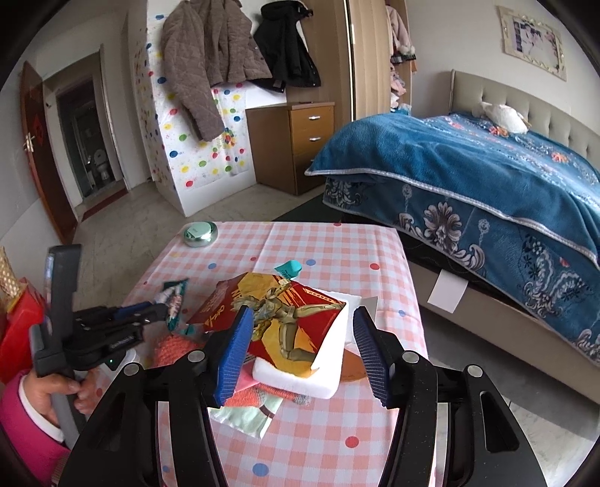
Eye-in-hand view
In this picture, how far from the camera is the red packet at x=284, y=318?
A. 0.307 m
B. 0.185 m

B

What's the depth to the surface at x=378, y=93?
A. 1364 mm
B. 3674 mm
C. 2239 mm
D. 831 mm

A

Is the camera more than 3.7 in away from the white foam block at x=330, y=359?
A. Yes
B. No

A

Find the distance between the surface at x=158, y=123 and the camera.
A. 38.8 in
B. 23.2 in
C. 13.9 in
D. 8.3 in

A

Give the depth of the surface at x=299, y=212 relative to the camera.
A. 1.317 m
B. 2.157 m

A

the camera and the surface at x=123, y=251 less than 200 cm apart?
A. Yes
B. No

A

